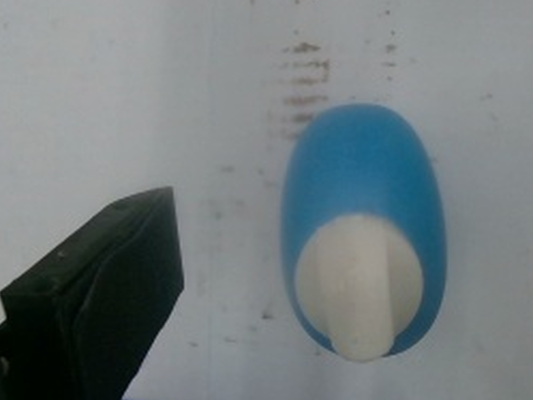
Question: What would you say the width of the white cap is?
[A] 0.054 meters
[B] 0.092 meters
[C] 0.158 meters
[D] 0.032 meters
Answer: D

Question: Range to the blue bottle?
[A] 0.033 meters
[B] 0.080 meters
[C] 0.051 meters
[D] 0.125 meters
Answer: D

